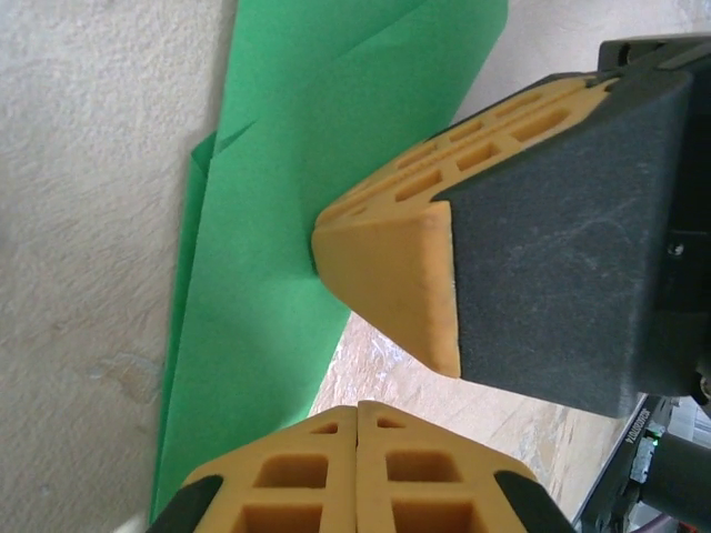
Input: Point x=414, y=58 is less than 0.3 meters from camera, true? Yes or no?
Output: Yes
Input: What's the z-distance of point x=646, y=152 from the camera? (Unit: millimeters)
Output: 60 millimeters
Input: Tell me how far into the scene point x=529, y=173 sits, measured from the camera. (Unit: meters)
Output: 0.063 meters
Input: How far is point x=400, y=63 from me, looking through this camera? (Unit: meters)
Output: 0.111 meters
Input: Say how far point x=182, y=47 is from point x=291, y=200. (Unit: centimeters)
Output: 3.6 centimeters
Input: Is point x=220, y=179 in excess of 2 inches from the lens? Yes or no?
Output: Yes
